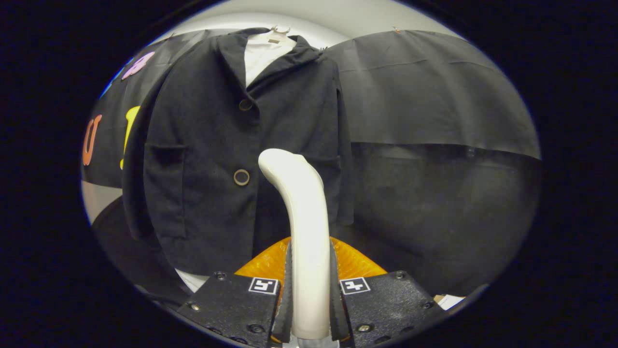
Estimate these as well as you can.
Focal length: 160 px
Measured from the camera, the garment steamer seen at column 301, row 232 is 4 inches away.
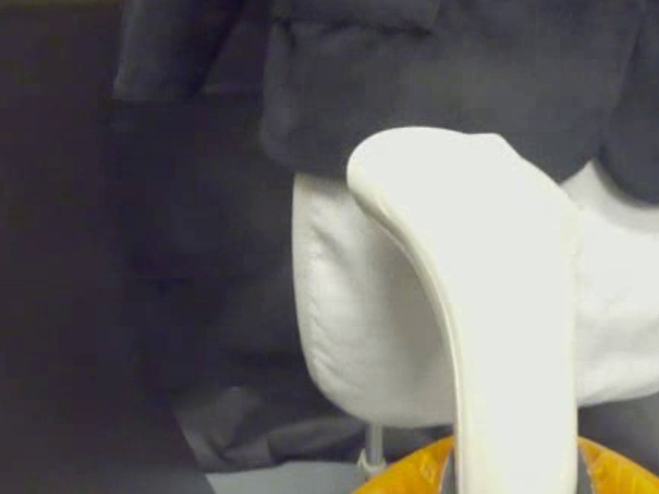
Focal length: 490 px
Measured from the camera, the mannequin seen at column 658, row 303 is 11 inches away.
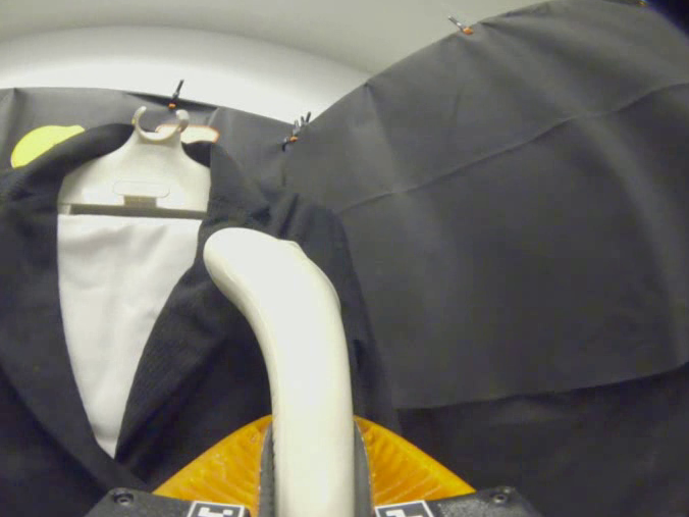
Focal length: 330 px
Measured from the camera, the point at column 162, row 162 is 10 inches away.
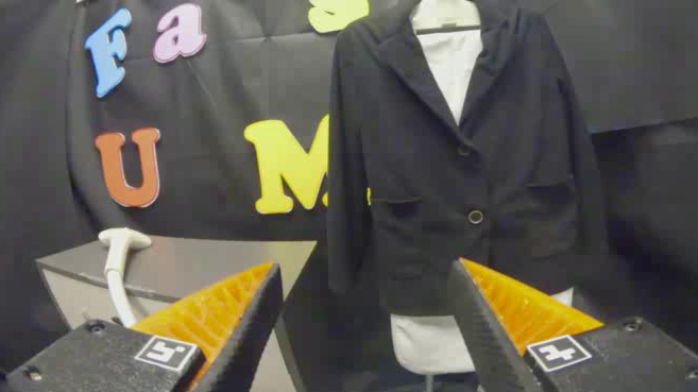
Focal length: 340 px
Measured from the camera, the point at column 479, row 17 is 20 inches away.
